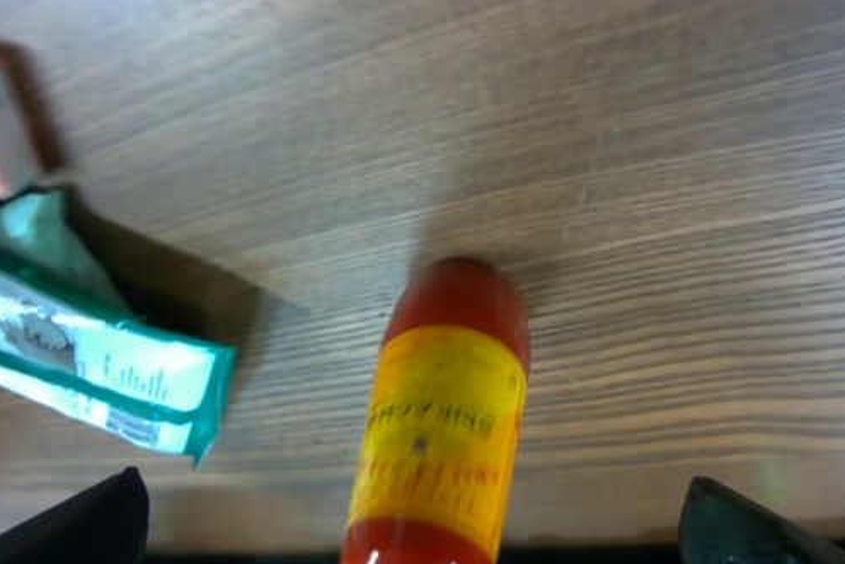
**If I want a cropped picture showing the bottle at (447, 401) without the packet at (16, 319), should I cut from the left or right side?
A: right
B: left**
B

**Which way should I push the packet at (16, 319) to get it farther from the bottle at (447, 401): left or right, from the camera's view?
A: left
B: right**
A

